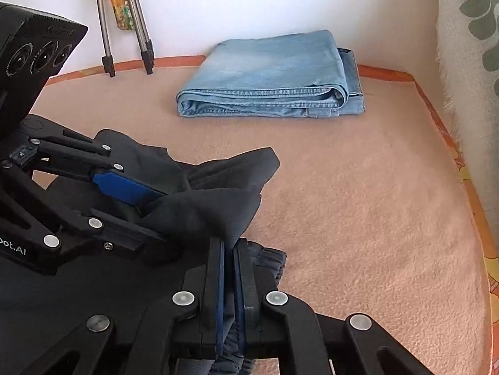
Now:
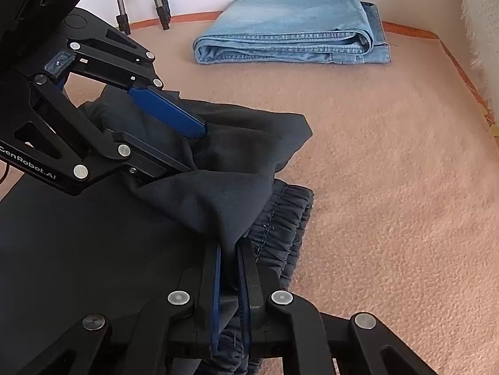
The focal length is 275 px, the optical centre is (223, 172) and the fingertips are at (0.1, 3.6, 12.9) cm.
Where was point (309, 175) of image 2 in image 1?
[283, 235]
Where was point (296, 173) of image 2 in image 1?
[272, 233]
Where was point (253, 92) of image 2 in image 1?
[233, 149]
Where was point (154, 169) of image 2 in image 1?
[130, 242]
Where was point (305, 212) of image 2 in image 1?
[279, 271]
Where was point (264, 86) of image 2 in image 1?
[242, 143]
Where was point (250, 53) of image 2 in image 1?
[230, 108]
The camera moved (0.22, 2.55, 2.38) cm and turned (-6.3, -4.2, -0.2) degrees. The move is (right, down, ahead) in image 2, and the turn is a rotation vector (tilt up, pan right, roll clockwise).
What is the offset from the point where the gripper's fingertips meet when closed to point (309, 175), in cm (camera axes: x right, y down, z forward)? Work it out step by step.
Same point in image 1: (283, 235)
Lens distortion: too large to triangulate
Depth by eye ≈ 19.7 cm
Right of the camera ≈ 6.4 cm
Down from the camera ≈ 0.3 cm
From the fingertips = (right, down, depth) − fingertips = (6.4, 0.3, 19.7) − (0.1, 3.6, 12.9) = (6.3, -3.3, 6.8) cm
Would closing now pinch that exact spot? no
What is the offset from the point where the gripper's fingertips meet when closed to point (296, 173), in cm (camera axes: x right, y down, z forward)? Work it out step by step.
Same point in image 1: (272, 233)
Lens distortion: small
With the camera's turn undone = (272, 233) rotated by (6.3, 4.2, 0.2) degrees = (292, 203)
Parallax in y = 203 − 173 = 30 px
Pixels from centre = 203 − 172 = 31 px
Depth = (focal length × move down − pixels from centre × move ahead) ÷ parallax = (275 × 2.55 − 31 × 2.38) ÷ 30 = (701.25 − 73.78) ÷ 30 = 627.47 ÷ 30 = 20.9 cm
Right of the camera ≈ 5.7 cm
Down from the camera ≈ 0.1 cm
From the fingertips = (right, down, depth) − fingertips = (5.7, 0.1, 20.9) − (0.1, 3.6, 12.9) = (5.6, -3.5, 8.0) cm
Would closing now pinch that exact spot? no
